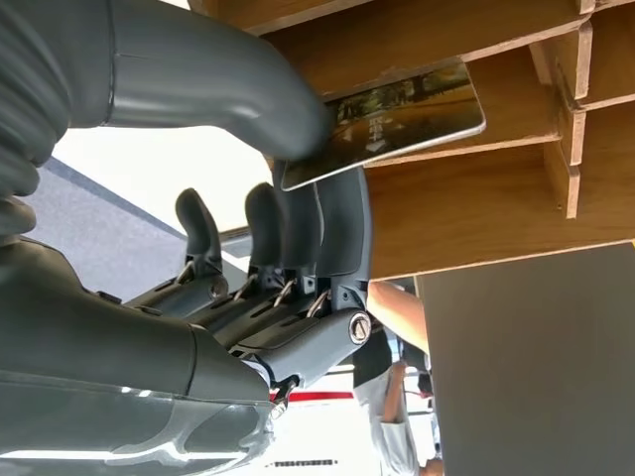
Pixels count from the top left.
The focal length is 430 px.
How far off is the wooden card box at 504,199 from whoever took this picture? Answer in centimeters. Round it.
18

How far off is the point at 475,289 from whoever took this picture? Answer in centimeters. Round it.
29

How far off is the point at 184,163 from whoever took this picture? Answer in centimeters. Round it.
35

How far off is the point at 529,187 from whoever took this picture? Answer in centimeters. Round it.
17

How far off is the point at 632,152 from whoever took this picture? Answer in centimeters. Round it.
17

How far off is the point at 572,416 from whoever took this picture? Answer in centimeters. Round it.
23

